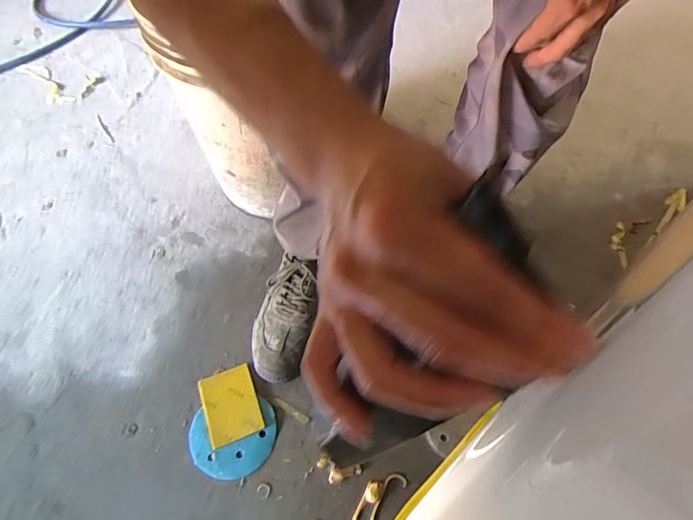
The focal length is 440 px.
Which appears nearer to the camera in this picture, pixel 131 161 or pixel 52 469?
pixel 52 469

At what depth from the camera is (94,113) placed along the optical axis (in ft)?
3.044

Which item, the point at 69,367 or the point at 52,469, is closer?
the point at 52,469

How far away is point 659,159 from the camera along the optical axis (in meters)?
0.866

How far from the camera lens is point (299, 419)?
0.628 metres

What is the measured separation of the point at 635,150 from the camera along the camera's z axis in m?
0.879

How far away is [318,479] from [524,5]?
58.4 cm

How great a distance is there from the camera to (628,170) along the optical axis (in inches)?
33.60

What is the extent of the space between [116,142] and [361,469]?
2.532 ft

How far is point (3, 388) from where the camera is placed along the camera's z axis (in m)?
0.633

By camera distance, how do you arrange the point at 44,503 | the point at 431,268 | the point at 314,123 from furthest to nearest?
the point at 44,503 > the point at 314,123 > the point at 431,268

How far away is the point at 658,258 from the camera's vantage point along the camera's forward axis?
0.149 metres

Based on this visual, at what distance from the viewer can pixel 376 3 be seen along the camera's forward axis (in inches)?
15.02

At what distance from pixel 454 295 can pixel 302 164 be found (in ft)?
0.382

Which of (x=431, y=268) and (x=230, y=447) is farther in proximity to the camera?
(x=230, y=447)

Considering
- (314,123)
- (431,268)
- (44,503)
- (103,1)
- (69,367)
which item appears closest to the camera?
(431,268)

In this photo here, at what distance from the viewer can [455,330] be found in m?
0.160

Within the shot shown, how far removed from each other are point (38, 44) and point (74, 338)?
827 mm

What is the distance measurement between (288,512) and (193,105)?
557mm

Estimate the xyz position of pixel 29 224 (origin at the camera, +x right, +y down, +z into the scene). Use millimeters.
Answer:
(-553, -62, 775)

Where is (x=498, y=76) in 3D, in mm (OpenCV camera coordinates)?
(151, -182, 440)

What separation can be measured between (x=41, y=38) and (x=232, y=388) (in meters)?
1.036

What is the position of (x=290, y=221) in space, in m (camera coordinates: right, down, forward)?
(-0.076, -0.053, 0.606)
